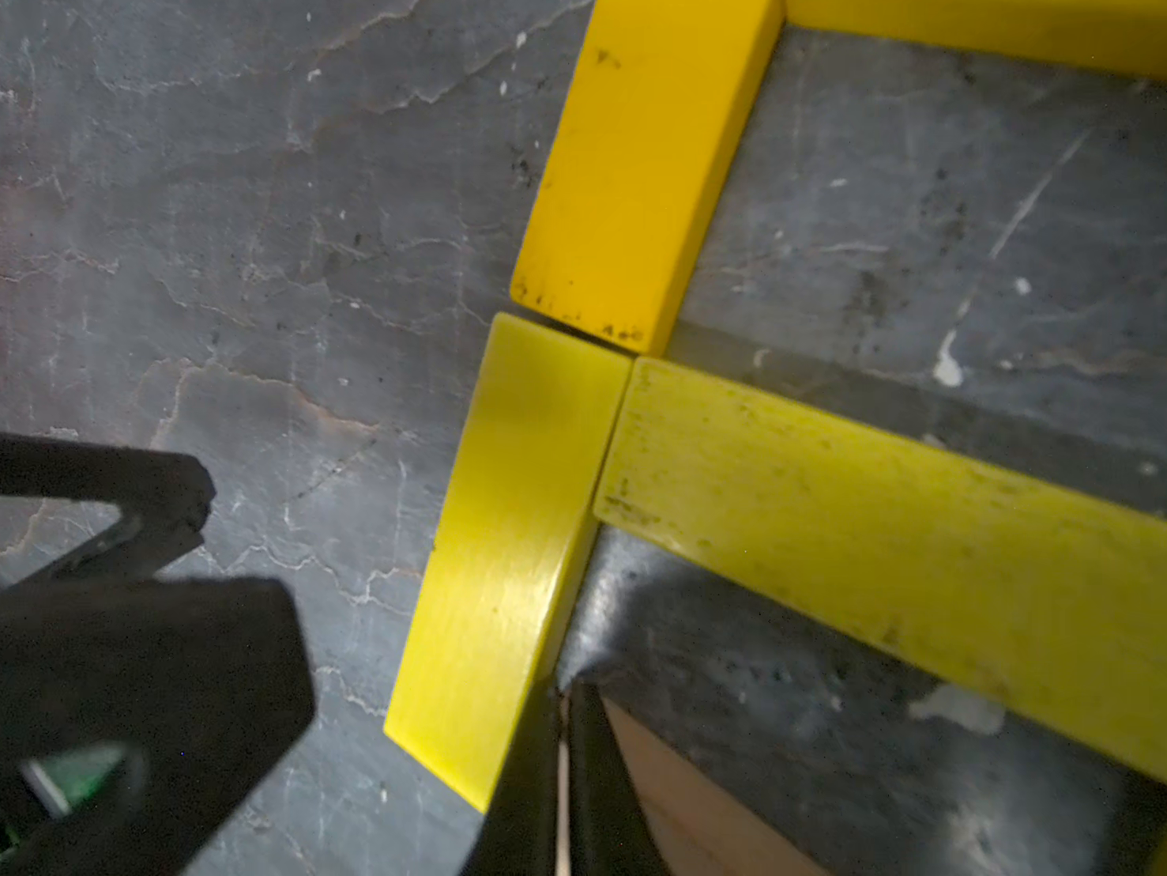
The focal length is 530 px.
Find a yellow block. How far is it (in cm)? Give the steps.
Position in the image: (1162, 640)
Endpoints: (936, 673), (1007, 471)
Size in the image = √((1007 - 936)² + (673 - 471)²) = 214 px
Actual size ≈ 2.8 cm
Distance from the camera = focal length · actual size / size in the image = 530 · 2.8 / 214 = 6.9 cm
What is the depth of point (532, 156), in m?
0.112
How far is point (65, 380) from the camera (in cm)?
19.1
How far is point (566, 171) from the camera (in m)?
0.093
